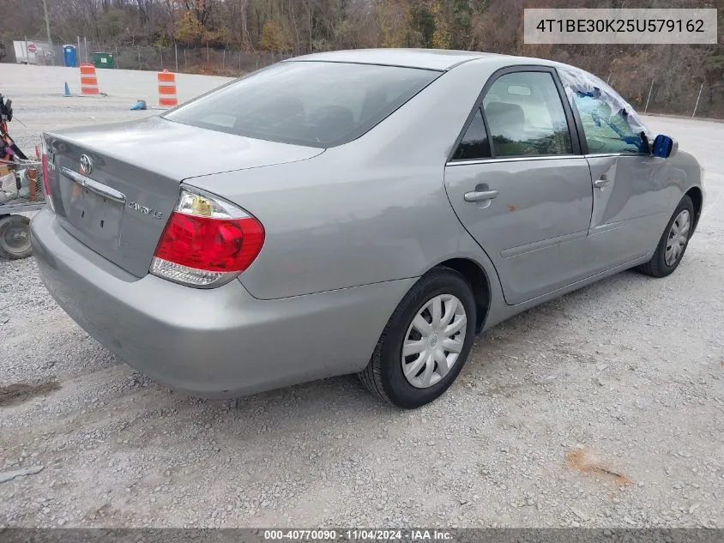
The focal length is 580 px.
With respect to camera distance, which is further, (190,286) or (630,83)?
(630,83)

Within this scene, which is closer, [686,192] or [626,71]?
[686,192]

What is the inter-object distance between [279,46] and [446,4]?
78.1 feet

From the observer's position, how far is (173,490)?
2.26 meters

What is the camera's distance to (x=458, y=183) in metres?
2.66

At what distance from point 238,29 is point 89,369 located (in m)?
66.6

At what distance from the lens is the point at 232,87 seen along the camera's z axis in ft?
10.9

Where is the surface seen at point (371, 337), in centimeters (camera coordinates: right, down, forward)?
(4, 28, 247)

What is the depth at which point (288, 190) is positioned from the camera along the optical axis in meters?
2.13

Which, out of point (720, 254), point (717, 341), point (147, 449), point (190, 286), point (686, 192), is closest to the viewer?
point (190, 286)

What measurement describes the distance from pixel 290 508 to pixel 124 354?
87cm

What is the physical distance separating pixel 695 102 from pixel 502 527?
33837 millimetres

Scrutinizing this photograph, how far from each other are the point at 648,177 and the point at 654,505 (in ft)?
8.15

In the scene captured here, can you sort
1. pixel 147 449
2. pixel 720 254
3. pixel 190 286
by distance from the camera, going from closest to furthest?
pixel 190 286, pixel 147 449, pixel 720 254

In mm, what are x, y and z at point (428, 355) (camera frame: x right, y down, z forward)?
(318, 403, 2789)

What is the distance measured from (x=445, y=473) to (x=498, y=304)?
40.5 inches

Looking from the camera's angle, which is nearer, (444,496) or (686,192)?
(444,496)

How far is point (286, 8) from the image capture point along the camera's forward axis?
62.7 meters

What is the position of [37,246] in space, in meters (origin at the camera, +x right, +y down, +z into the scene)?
(-1.54, -0.12, 2.77)

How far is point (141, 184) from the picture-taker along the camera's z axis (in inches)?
85.4

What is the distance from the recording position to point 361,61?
317 centimetres

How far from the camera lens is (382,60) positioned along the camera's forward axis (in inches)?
123

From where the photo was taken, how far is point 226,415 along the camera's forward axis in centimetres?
274
